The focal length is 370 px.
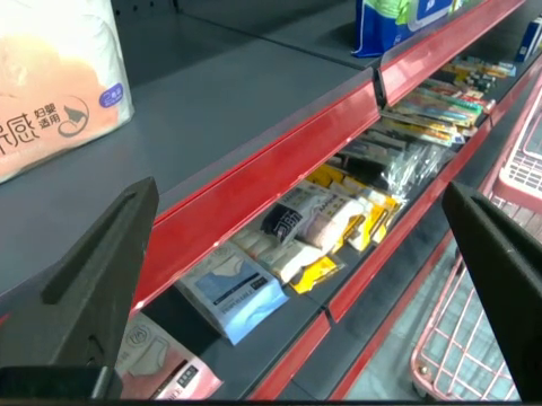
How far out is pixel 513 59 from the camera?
131.4 cm

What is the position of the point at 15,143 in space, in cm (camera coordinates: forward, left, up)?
(22.7, 15.6, 3.6)

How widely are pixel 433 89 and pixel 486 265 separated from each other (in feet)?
3.81

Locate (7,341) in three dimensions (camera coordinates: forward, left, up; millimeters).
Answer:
(70, 50, -26)

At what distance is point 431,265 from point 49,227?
115.7 centimetres

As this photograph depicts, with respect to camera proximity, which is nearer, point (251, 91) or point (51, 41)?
point (51, 41)

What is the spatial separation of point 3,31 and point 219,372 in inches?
19.36

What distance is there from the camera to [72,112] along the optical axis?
245 millimetres

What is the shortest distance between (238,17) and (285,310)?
449 millimetres

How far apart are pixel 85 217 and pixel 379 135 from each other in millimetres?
805

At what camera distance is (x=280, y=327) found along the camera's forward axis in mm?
600

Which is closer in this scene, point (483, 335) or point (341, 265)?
point (341, 265)

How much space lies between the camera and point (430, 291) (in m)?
1.15

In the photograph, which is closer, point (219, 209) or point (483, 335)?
point (219, 209)

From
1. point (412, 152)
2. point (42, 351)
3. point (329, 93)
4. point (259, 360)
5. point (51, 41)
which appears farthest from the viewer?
point (412, 152)

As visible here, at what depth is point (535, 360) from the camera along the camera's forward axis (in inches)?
3.21

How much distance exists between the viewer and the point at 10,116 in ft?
0.71

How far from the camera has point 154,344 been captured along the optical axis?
1.769 feet

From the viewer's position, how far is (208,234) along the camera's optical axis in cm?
24.0

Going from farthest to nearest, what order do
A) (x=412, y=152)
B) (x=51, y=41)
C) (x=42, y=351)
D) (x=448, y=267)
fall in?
(x=448, y=267), (x=412, y=152), (x=51, y=41), (x=42, y=351)

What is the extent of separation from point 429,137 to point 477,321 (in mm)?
568

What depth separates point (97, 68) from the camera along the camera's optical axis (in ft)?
0.80

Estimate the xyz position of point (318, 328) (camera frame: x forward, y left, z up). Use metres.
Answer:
(0.622, -0.081, -0.213)
